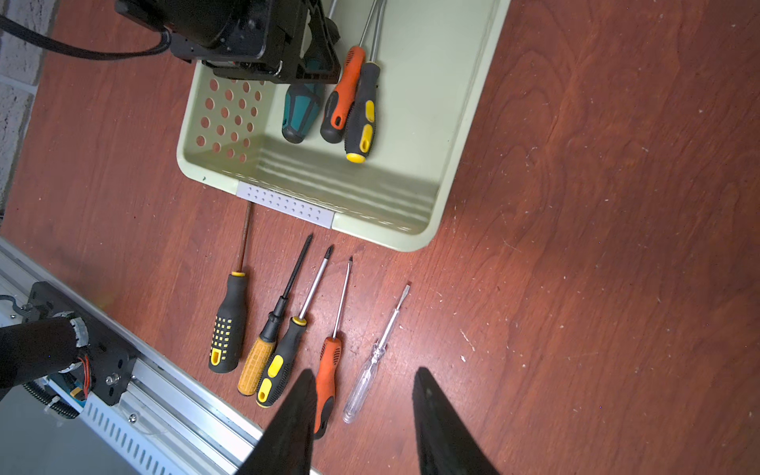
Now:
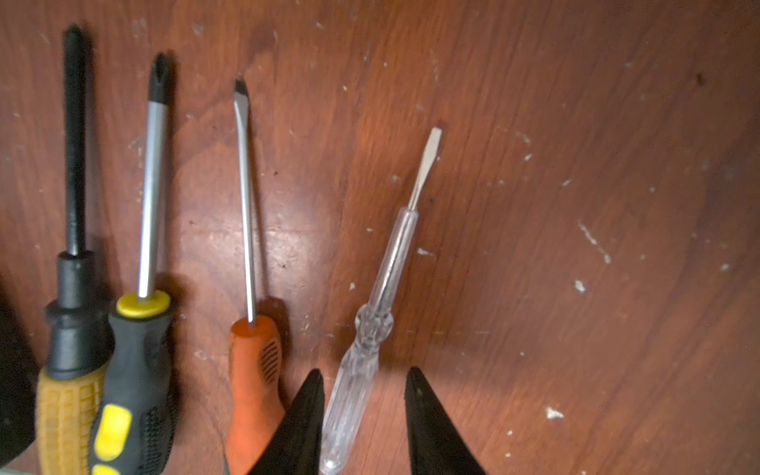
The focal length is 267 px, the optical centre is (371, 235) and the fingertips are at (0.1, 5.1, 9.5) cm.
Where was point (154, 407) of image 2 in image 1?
[289, 363]
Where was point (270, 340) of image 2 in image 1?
[338, 347]
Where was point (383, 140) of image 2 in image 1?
[392, 283]
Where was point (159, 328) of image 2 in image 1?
[301, 331]
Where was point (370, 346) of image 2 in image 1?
[373, 361]
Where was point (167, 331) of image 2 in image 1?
[301, 334]
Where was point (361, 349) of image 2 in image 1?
[371, 362]
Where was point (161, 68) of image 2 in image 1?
[330, 249]
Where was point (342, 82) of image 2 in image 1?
[381, 264]
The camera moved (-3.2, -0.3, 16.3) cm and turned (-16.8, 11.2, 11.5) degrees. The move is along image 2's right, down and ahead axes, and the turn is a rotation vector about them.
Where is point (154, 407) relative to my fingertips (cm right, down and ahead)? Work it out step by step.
Same point in image 1: (289, 363)
Lens distortion: small, but non-square pixels can throw off triangulation
Estimated depth: about 9.8 cm
Right of the camera: about -8.0 cm
Down from the camera: about 6.0 cm
Offset = (right, down, depth) - fingertips = (-8.0, 6.0, 9.8) - (0.1, 5.1, 9.5) = (-8.1, 0.9, 0.3) cm
Would the fingertips close on that exact spot? no
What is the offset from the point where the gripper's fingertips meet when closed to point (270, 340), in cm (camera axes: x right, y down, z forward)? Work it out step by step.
Same point in image 1: (338, 347)
Lens distortion: small, but non-square pixels can throw off triangulation
Estimated depth: about 9.4 cm
Right of the camera: about -3.6 cm
Down from the camera: about 3.5 cm
Offset = (right, down, depth) - fingertips = (-3.6, 3.5, 9.4) - (0.1, 5.1, 9.5) = (-3.7, -1.6, -0.1) cm
Would the fingertips close on that exact spot? maybe
